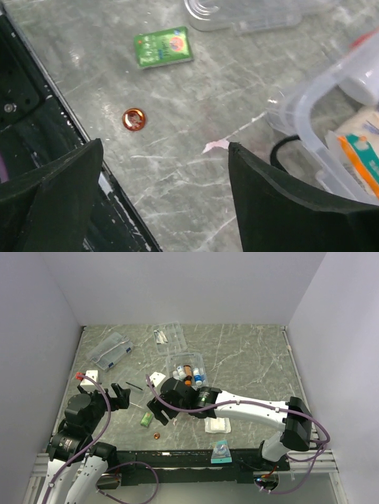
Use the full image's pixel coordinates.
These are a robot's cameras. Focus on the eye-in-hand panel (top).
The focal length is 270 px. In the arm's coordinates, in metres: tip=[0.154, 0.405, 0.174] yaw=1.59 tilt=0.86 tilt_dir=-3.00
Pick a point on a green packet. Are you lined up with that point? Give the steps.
Green packet: pixel (163, 48)
Spot straight below the gripper: (189, 127)
Gap right in the picture ~ -0.025 m
Gap up in the picture ~ 0.086 m
Picture right, in the arm's axes = (cos(yaw), sin(yaw)) = (cos(1.59), sin(1.59)) = (-0.019, 1.000)
Picture up, in the arm's axes = (-sin(yaw), cos(yaw)) = (-1.000, -0.019)
Move = gap right * picture right + gap up * picture up = -0.025 * (-0.019, 1.000) + 0.086 * (-1.000, -0.019) = (-0.086, -0.027) m
Goal = tip + move = (0.154, 0.405) + (-0.086, -0.027) = (0.068, 0.378) m
Length of the move = sqrt((-0.086)**2 + (-0.027)**2) = 0.090 m
Lined up (within 0.02 m)? 0.090 >= 0.02, so no
